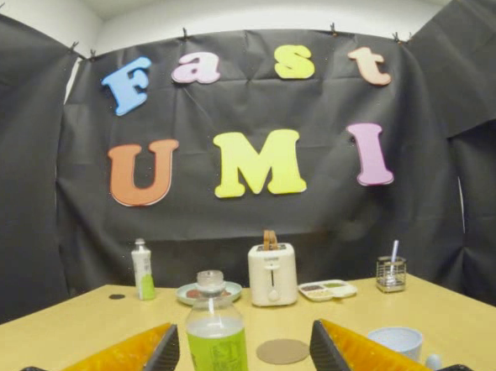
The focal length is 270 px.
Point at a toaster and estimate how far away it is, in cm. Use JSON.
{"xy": [272, 274], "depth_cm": 68.1}
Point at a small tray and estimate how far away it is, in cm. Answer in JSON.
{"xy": [328, 290], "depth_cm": 72.6}
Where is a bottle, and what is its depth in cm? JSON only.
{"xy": [218, 354], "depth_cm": 22.6}
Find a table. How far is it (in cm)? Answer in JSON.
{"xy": [32, 336], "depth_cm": 38.7}
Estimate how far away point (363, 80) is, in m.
0.981
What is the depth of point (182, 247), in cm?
98.1
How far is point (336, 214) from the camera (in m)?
0.944
